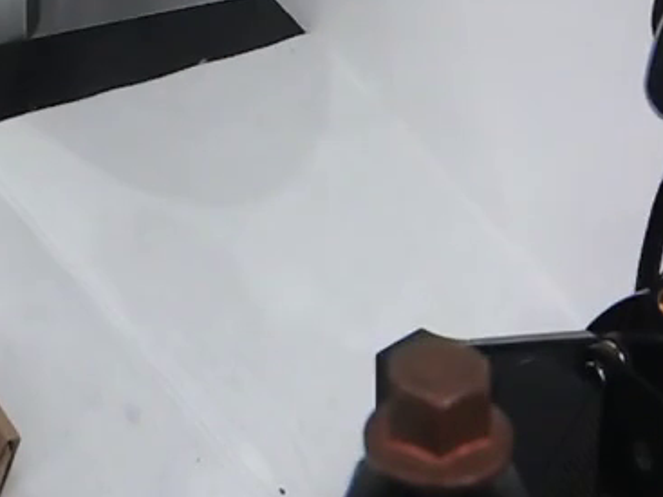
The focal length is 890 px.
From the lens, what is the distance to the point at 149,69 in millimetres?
649

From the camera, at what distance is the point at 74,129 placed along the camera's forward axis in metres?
0.568

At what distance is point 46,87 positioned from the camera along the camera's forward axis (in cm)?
58.9

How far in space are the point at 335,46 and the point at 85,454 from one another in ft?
1.308

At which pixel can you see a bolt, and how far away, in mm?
[436, 409], 98 mm

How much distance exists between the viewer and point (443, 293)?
23.23 inches

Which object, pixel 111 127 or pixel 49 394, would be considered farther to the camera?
pixel 111 127

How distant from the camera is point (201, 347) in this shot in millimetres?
485

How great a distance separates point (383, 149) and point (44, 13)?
0.857 ft

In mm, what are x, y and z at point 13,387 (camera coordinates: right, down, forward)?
(-143, 64, 426)

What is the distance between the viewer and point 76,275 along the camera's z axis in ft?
1.605

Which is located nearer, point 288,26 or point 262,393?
point 262,393

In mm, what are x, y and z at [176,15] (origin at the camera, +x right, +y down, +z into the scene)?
(-119, -181, 718)

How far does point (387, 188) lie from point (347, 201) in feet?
0.139

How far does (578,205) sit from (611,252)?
0.127 ft

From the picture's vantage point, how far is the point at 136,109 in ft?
1.988

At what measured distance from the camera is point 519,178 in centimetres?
62.1

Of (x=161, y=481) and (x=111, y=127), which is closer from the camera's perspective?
(x=161, y=481)
